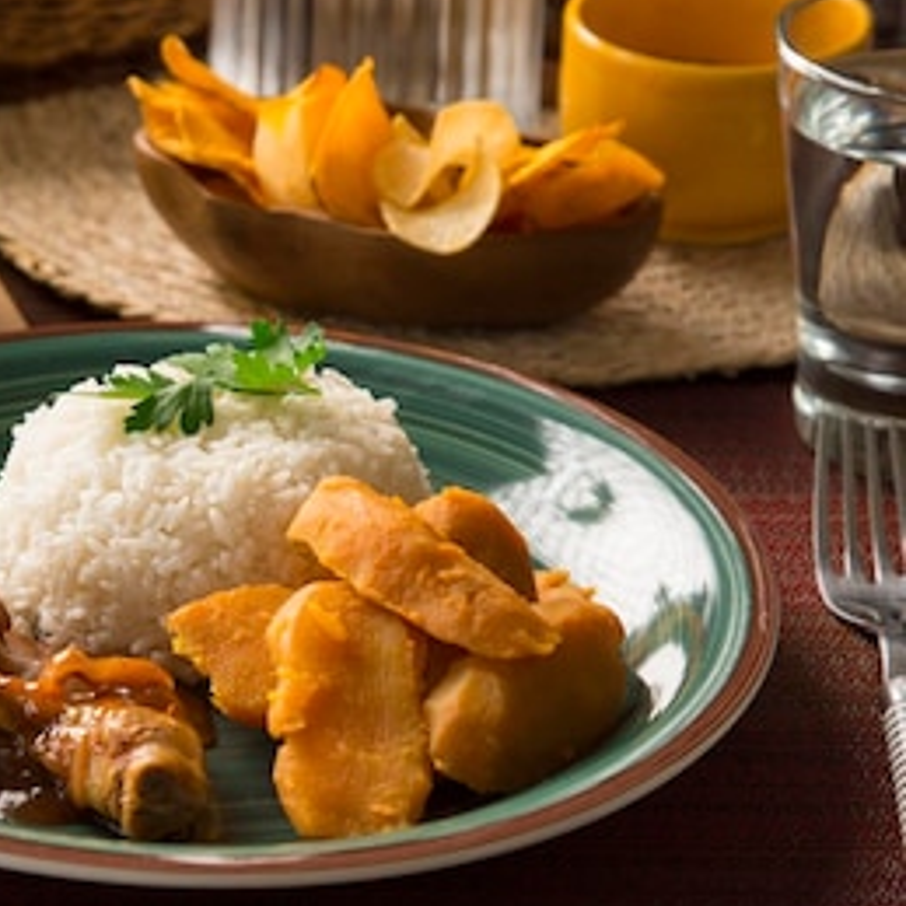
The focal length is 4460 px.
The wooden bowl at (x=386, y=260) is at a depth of 1.22 metres.
